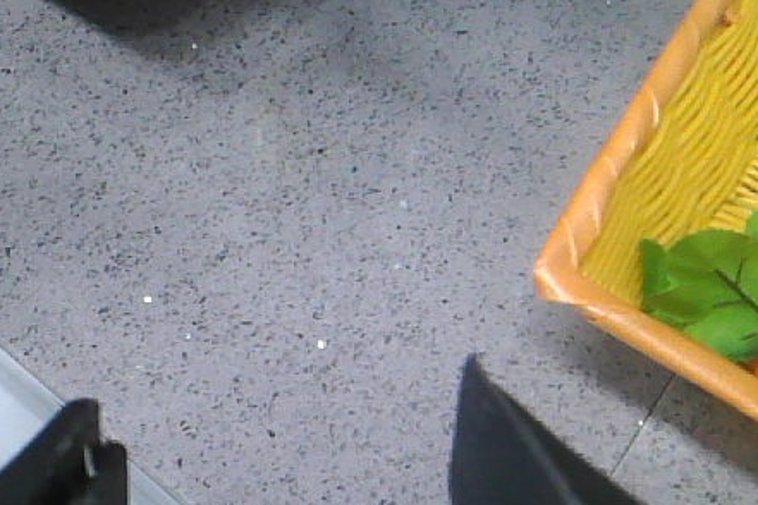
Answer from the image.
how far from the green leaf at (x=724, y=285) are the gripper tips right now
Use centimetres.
21.5 centimetres
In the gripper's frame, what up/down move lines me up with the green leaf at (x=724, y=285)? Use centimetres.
down 4.5 centimetres
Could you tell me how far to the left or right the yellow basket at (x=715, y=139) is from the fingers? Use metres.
right 0.165 metres
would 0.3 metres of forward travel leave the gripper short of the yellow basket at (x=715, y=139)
nope
